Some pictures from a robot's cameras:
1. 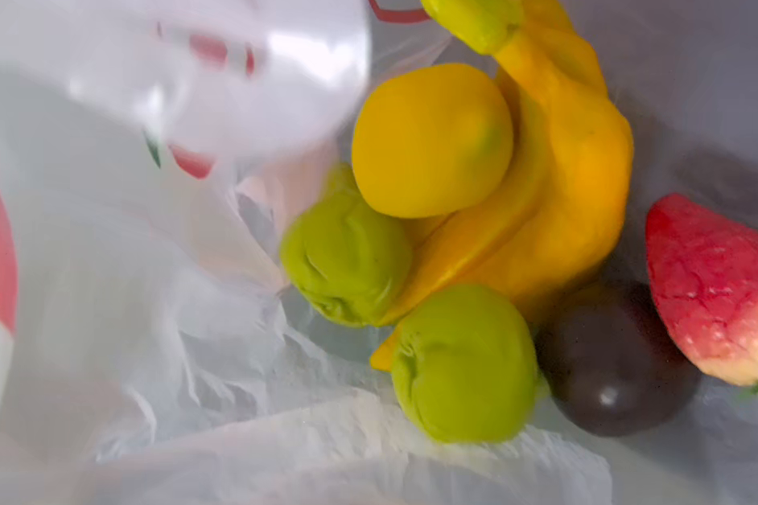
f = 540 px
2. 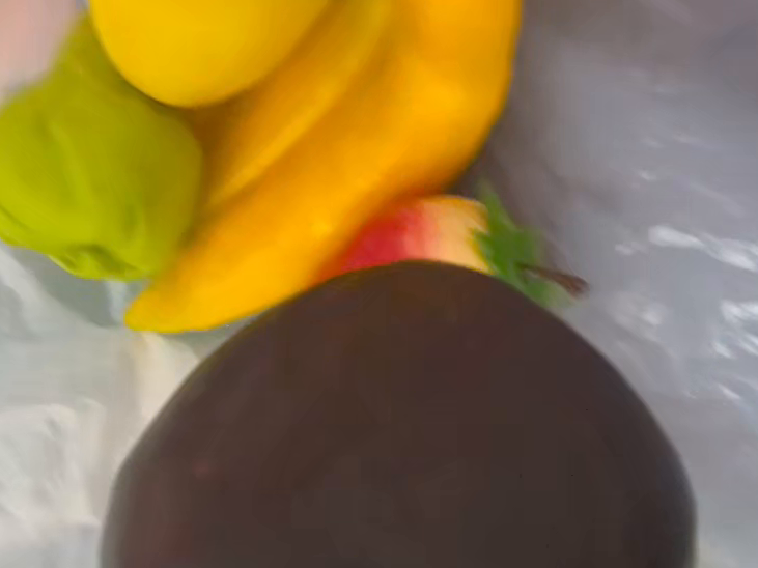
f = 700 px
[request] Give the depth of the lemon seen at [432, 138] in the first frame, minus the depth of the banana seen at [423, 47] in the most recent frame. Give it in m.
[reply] 0.048
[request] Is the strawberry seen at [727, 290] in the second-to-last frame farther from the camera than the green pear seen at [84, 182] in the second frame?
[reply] no
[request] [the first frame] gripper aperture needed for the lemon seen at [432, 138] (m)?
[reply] 0.072
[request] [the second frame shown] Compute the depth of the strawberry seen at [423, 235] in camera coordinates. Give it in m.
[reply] 0.188
